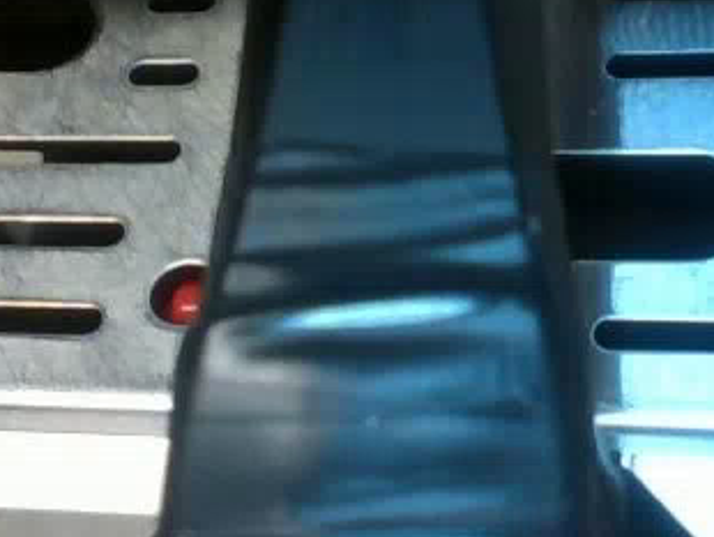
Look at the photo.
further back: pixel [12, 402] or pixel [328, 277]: pixel [12, 402]
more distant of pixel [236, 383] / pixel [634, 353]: pixel [634, 353]
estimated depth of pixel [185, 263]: 0.214 meters
